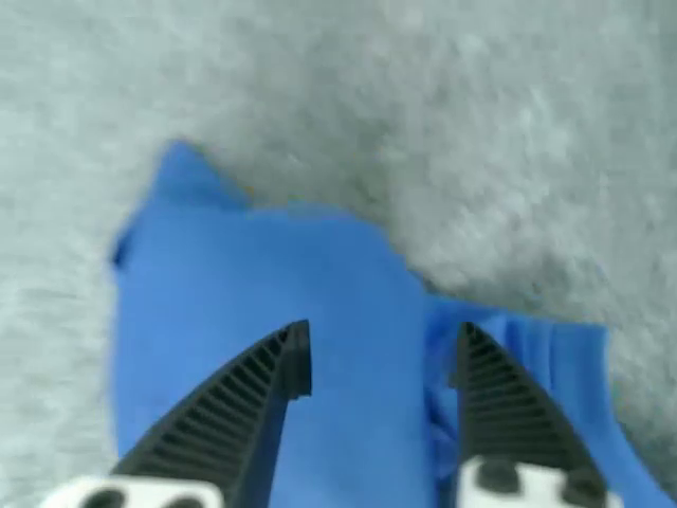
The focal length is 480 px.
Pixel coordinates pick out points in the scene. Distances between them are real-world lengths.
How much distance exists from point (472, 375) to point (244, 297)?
0.120 metres

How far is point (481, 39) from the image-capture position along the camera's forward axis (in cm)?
19.8

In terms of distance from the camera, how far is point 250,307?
0.203m

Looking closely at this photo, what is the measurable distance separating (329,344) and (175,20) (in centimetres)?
15.7

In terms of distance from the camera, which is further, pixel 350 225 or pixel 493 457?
pixel 350 225

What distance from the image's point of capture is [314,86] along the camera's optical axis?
0.205 m

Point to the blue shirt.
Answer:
(263,286)

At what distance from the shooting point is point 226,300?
0.204 meters

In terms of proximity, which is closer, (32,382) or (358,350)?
(358,350)

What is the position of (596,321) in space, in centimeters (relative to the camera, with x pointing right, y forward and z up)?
(10.5, 19.5, -2.7)

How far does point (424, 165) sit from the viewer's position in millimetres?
201

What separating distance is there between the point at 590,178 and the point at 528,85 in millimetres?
46

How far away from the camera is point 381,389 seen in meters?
0.194

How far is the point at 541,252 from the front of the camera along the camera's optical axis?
0.645 ft

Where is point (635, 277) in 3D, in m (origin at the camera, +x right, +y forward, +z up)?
(0.120, 0.193, -0.009)

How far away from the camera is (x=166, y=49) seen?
0.212 m

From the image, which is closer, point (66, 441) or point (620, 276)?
point (620, 276)

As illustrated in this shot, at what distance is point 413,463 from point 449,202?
108 mm
